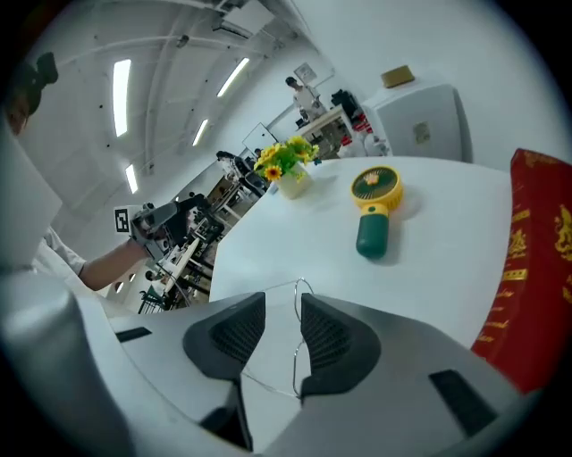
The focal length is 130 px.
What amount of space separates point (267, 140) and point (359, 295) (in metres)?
5.669

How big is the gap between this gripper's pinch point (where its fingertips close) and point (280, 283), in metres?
0.134

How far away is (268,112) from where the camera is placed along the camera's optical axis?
379.8 cm

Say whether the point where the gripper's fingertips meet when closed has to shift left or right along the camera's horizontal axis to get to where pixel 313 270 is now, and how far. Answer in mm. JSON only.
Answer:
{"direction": "right", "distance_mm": 53}

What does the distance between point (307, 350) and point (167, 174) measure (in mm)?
6357

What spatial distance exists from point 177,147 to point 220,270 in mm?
6446

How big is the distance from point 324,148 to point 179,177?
5.379 meters

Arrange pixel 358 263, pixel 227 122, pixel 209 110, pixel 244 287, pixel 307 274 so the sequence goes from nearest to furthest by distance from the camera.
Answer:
1. pixel 358 263
2. pixel 307 274
3. pixel 244 287
4. pixel 209 110
5. pixel 227 122

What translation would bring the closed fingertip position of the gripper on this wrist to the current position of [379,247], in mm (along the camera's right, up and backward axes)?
(112, 31, -23)

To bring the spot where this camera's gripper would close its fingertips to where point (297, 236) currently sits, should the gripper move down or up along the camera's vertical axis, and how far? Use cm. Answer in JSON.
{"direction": "up", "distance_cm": 3.5}

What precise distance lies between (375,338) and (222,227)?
3.736 metres

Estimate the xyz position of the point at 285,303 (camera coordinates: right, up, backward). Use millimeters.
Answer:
(3, -119, -195)

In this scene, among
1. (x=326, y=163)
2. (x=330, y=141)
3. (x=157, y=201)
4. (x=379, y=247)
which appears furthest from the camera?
(x=157, y=201)

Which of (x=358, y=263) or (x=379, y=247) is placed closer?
(x=379, y=247)

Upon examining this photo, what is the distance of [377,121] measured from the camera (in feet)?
1.074

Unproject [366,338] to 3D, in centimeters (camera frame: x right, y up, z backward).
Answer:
(3.8, -5.0, -4.5)

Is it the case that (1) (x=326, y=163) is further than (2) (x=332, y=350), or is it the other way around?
(1) (x=326, y=163)

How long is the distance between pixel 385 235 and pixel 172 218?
16.18 inches

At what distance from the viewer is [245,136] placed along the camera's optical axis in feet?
15.240

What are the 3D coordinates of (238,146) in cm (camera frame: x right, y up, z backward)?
(-188.4, 338.8, -502.9)

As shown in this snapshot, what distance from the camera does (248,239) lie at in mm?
454

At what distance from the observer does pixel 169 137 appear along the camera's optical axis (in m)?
3.199

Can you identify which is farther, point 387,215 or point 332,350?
point 387,215

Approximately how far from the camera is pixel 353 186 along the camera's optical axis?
197 millimetres

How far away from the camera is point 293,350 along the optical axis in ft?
0.452

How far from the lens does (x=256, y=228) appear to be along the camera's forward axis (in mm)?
478

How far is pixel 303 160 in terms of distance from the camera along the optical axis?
0.348m
